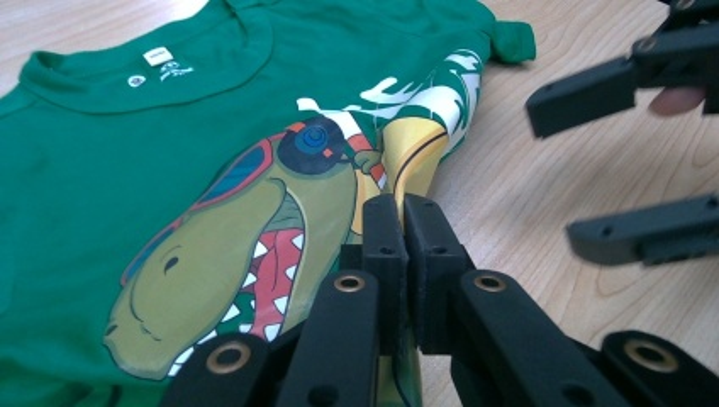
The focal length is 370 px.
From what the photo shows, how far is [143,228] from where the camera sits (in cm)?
17.5

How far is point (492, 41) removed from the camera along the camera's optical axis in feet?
0.831

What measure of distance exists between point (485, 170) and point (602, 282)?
77 millimetres

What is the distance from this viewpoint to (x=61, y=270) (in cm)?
16.1

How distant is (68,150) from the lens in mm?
197

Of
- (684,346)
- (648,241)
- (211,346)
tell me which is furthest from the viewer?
(684,346)

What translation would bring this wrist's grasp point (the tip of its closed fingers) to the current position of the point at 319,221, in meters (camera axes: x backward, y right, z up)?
(-0.052, -0.028, 0.000)

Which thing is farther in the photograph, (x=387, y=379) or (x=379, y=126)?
(x=379, y=126)

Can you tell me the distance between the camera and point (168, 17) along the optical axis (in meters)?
0.269

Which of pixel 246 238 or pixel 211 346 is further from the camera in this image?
pixel 246 238

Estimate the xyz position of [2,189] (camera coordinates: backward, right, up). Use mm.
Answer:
(-181, -177, 7)

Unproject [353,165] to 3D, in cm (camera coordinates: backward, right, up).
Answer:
(-18.1, -0.3, 1.9)

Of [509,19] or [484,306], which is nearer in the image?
[484,306]

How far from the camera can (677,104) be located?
151 mm

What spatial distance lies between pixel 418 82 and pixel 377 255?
18.3 centimetres

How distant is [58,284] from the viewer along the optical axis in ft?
0.518

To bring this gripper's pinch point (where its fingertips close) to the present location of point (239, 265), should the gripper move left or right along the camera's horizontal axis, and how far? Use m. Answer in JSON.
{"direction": "left", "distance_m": 0.060}

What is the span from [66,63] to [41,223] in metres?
0.118

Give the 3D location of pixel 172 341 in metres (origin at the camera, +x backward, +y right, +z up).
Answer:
(-0.133, -0.068, -0.050)

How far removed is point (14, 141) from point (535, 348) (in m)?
0.262

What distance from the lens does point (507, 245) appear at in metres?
0.178

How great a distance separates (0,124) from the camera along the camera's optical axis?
7.98 inches

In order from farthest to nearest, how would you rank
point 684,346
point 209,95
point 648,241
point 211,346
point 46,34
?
1. point 46,34
2. point 209,95
3. point 684,346
4. point 648,241
5. point 211,346

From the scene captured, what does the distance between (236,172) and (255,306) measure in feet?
0.247

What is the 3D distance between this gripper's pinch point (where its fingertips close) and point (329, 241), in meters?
0.053

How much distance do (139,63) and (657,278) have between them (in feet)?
1.029

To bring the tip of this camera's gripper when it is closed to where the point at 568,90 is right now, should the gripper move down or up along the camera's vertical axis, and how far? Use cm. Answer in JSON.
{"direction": "up", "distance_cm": 5.4}
